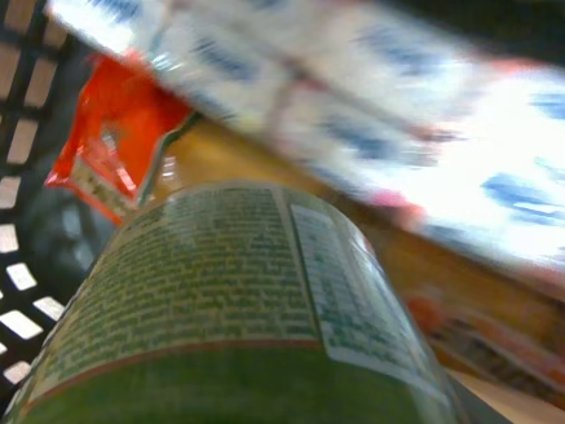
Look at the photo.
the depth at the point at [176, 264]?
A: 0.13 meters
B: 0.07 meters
B: 0.07 meters
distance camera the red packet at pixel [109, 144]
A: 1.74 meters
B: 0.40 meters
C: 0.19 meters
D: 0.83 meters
C: 0.19 meters
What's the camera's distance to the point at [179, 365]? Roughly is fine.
0.05 meters.
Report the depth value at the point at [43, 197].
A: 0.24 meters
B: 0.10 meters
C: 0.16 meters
A: 0.24 meters
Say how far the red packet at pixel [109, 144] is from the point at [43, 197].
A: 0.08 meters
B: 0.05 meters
A: 0.08 meters
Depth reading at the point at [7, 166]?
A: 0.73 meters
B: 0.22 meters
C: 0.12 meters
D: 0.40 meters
B: 0.22 meters
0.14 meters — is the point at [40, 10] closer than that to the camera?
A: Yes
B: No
B: No
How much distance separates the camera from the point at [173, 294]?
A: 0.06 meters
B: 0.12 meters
A: 0.06 meters
